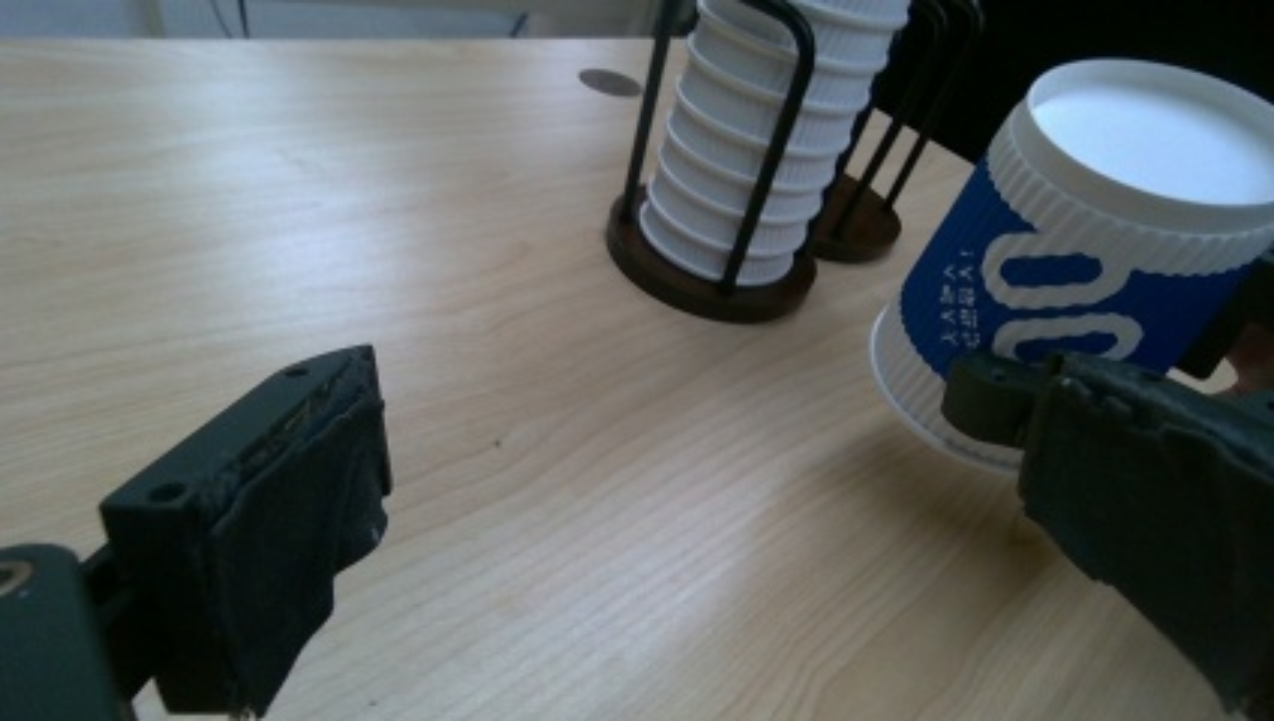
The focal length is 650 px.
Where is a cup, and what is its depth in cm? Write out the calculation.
Position in the image: (1083, 253)
Edge pixels: (965, 187), (1200, 337)
Apparent size = √((1200 - 965)² + (337 - 187)²) = 279 px
Real size ≈ 6.7 cm
Distance = focal length · real size / apparent size = 650 · 6.7 / 279 = 15.6 cm
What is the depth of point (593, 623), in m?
0.18
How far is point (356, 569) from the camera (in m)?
0.17
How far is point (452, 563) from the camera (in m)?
0.18
